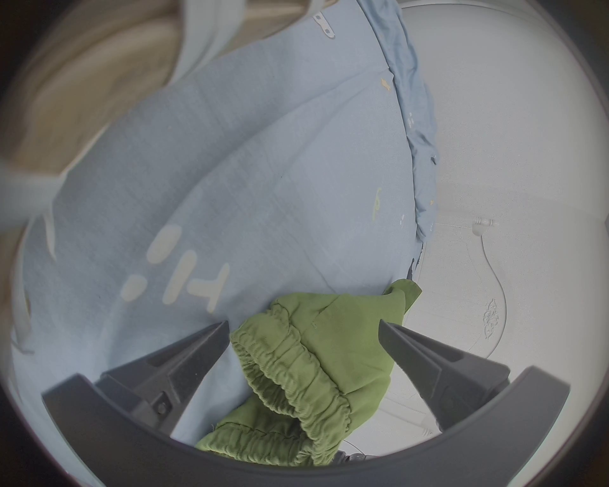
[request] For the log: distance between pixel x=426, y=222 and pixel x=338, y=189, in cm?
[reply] 71.9 cm
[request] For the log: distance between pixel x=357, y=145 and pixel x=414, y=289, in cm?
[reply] 36.0 cm
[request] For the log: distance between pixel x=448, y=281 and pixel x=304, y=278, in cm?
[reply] 113.8 cm
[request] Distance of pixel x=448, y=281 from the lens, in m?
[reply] 0.800 m
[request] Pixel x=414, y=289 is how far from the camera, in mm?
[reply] 348 mm
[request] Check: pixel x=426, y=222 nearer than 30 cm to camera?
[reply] No
